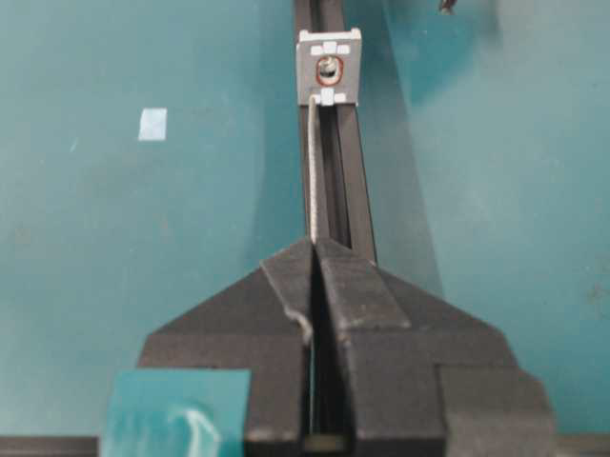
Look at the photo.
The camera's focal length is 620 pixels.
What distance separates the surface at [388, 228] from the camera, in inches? Roughly 9.2 inches.
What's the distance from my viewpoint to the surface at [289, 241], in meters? Roughly 0.230 meters.
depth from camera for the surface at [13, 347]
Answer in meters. Roughly 0.207 meters.
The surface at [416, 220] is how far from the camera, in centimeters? Roughly 23.4 centimeters.
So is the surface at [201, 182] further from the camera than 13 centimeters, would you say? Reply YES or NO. YES.
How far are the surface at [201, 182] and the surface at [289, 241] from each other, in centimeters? Roughly 4.5 centimeters.
